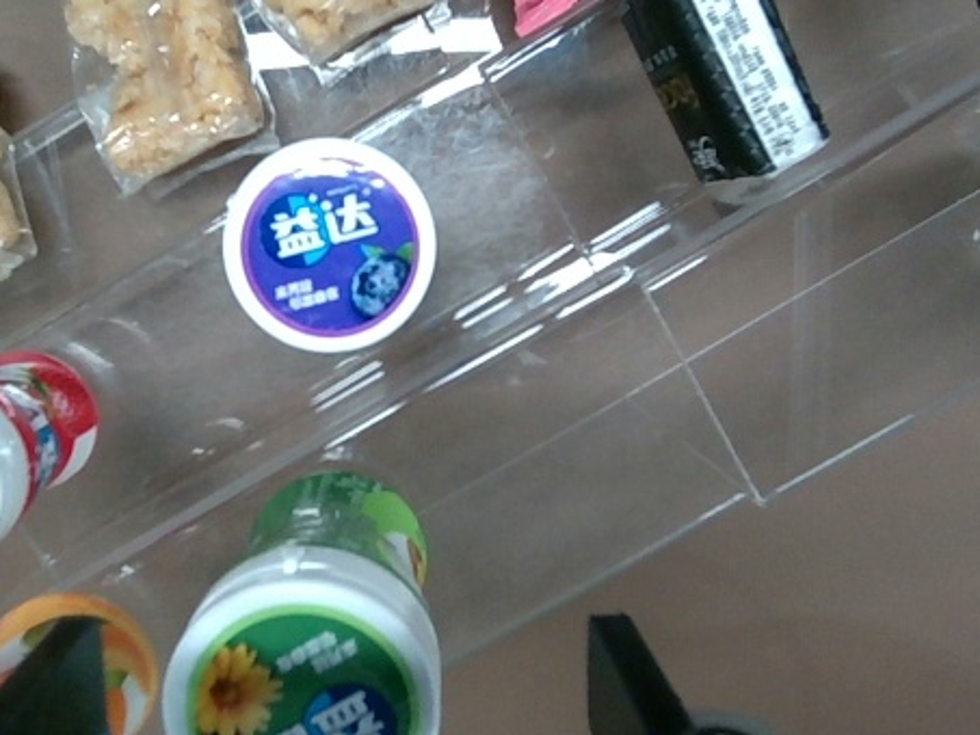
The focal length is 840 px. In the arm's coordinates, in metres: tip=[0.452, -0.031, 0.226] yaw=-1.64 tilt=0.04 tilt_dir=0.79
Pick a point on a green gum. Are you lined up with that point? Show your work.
Green gum: pixel (303, 688)
Spot straight below the gripper: (355, 614)
Error right in the picture ≈ -0.010 m
Error up in the picture ≈ -0.015 m
Picture right, in the arm's axes = (cos(yaw), sin(yaw)) = (cos(-1.64), sin(-1.64)) = (-0.069, -0.998)
Picture up, in the arm's axes = (-sin(yaw), cos(yaw)) = (0.998, -0.069)
Move = error right × picture right + error up × picture up = -0.010 × (-0.069, -0.998) + (-0.015) × (0.998, -0.069) = (-0.014, 0.011) m
New position = tip + move = (0.452, -0.031) + (-0.014, 0.011) = (0.438, -0.020) m
Length of the move = √((-0.014)² + 0.011²) = 0.018 m
Lined up (within 0.02 m)? 0.018 < 0.02, so yes
